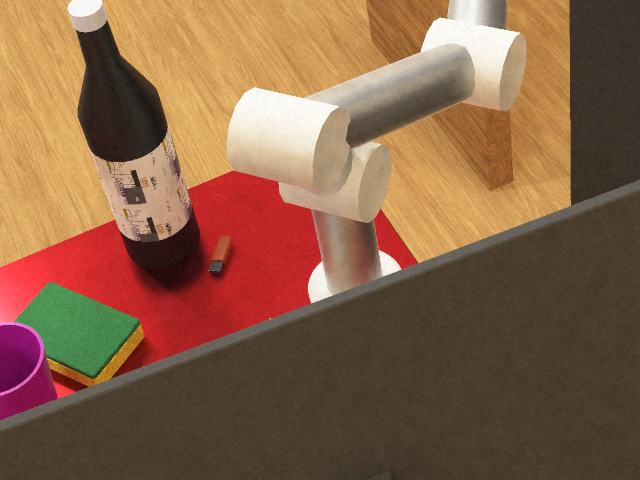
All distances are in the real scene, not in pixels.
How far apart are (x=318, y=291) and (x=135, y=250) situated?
0.201m

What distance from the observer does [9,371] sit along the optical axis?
1.249 metres

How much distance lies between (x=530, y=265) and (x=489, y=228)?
6.096 feet

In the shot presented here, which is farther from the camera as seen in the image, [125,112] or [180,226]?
[180,226]

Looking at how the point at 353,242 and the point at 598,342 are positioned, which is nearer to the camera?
the point at 598,342

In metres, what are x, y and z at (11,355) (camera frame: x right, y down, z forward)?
(-0.274, 0.103, 1.238)

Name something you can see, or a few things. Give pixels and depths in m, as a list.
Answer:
- sponge [81, 333]: 1.302 m
- bottle [132, 147]: 1.256 m

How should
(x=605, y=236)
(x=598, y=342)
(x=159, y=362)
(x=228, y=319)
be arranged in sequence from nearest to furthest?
(x=159, y=362) → (x=605, y=236) → (x=598, y=342) → (x=228, y=319)

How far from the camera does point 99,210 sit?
109.89 inches

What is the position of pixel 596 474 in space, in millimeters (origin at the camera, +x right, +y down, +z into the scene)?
(190, 161, 956)

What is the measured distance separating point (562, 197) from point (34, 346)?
1601mm

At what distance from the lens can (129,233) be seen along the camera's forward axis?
4.421 ft

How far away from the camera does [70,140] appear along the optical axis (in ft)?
9.653

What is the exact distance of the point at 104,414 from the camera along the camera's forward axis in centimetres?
72.9

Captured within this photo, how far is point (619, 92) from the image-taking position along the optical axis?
149.0cm

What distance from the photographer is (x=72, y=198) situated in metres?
2.825

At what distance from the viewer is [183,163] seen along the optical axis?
9.344ft
